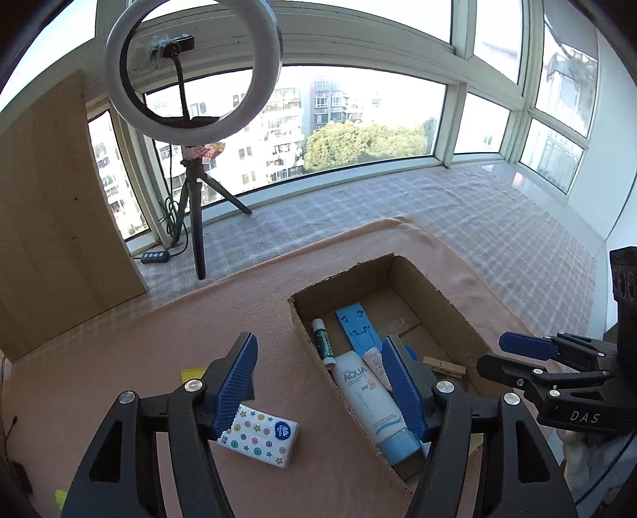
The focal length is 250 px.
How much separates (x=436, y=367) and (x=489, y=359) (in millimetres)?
144

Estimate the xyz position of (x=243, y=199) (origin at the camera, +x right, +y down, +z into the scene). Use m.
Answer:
(-0.176, -0.167, 0.527)

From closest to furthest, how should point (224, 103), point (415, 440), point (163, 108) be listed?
point (415, 440)
point (163, 108)
point (224, 103)

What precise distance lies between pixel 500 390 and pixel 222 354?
357 mm

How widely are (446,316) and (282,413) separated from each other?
0.233 meters

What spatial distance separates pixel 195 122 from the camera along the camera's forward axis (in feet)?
0.859

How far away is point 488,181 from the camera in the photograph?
0.725m

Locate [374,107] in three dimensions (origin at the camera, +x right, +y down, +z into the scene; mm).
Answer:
(148, -442, 542)

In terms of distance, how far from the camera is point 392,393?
0.241 m

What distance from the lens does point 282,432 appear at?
0.209m

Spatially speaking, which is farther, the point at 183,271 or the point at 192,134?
the point at 183,271

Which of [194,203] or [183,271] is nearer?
[194,203]

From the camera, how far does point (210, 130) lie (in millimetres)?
266

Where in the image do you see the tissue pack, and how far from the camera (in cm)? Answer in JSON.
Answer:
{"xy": [261, 434], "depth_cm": 20.4}

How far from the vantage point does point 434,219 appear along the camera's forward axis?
1.693 ft

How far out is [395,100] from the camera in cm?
54.7

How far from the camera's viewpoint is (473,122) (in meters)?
0.750

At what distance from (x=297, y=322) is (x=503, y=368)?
0.209m
